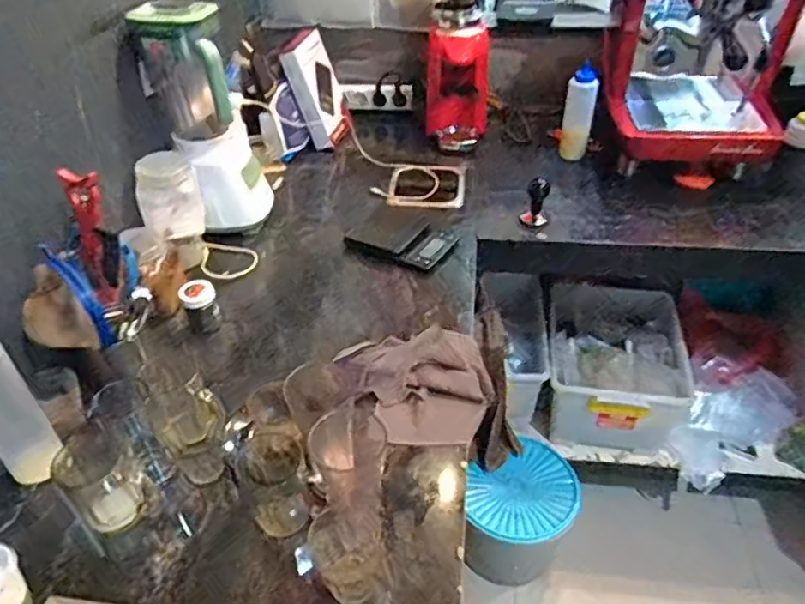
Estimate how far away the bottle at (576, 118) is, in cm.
138.5
